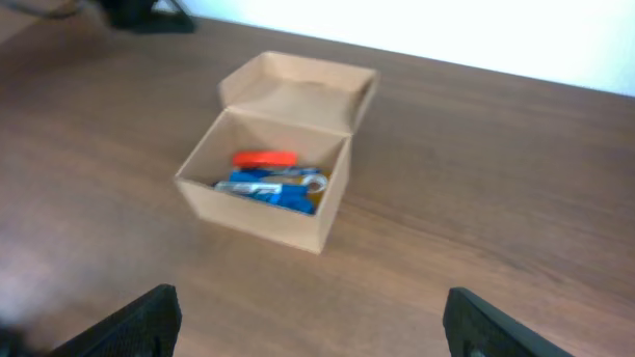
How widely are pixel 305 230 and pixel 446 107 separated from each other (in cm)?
38.1

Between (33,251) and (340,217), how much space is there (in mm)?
446

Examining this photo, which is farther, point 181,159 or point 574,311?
point 181,159

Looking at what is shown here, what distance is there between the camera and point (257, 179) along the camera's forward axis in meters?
0.514

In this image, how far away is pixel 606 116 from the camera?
1.939 feet

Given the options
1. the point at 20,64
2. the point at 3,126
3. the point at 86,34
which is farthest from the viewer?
the point at 86,34

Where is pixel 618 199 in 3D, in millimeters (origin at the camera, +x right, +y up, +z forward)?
(440, -31, 493)

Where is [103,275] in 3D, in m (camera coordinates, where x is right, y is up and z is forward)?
(-0.292, -0.133, 0.453)

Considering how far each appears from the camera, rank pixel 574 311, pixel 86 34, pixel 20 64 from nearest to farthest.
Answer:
1. pixel 574 311
2. pixel 20 64
3. pixel 86 34

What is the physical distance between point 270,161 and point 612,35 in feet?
2.003

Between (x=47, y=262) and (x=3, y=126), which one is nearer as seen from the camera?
(x=47, y=262)

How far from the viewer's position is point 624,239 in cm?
45.7

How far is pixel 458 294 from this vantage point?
0.289 ft

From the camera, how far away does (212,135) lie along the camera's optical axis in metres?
0.472

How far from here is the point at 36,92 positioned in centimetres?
69.4

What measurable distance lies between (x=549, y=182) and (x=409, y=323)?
1.034ft

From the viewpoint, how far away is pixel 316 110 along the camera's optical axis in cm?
49.8

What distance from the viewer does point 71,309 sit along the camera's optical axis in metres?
0.427

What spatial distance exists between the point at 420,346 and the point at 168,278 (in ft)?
1.079

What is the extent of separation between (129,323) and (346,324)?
375mm

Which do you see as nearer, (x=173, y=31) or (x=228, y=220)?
(x=173, y=31)

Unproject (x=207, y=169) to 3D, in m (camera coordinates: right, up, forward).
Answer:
(-0.159, 0.013, 0.484)

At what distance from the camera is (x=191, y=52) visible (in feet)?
2.492
